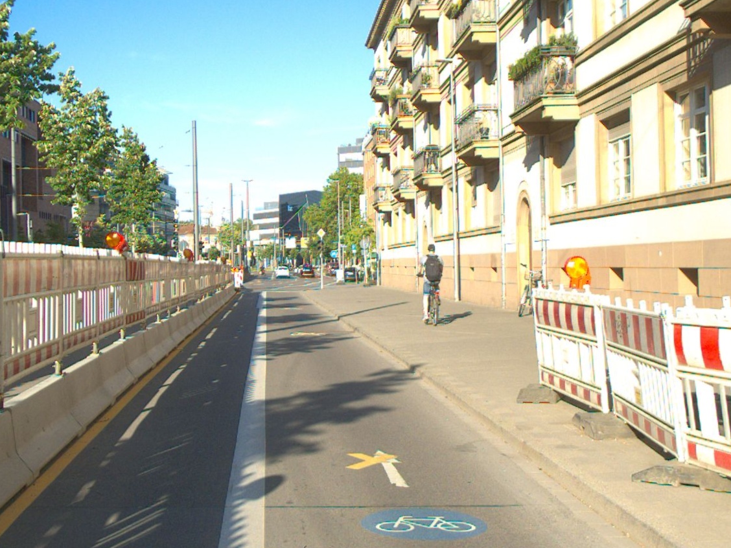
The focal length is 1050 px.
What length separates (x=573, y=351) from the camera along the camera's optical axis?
1016cm

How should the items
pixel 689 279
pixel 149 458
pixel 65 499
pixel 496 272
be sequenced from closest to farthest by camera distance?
pixel 65 499
pixel 149 458
pixel 689 279
pixel 496 272

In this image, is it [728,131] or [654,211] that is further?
[654,211]

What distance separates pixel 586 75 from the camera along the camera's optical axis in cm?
2237

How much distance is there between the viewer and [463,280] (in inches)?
1480

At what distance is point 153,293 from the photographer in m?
16.7

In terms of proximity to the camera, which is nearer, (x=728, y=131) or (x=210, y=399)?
(x=210, y=399)

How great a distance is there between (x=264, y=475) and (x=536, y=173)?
20414 mm

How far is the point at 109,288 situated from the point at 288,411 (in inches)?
117

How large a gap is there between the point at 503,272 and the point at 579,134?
7982 millimetres

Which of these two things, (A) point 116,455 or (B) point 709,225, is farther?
(B) point 709,225

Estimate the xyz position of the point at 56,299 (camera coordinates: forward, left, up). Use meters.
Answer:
(8.90, 2.67, -0.21)

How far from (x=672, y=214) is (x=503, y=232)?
494 inches

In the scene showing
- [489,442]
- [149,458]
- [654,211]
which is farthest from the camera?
[654,211]

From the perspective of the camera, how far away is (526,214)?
28745 millimetres

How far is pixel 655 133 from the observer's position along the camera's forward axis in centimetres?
1847

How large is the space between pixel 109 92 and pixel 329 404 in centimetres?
1812

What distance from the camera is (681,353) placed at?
6920 mm

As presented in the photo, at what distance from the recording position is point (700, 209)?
16.7 metres

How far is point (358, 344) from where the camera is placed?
19338 mm

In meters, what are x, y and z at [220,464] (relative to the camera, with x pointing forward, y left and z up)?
(7.83, 1.09, -1.36)

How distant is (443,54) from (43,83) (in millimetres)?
25365

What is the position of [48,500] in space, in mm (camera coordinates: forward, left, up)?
(6593, 2026, -1378)
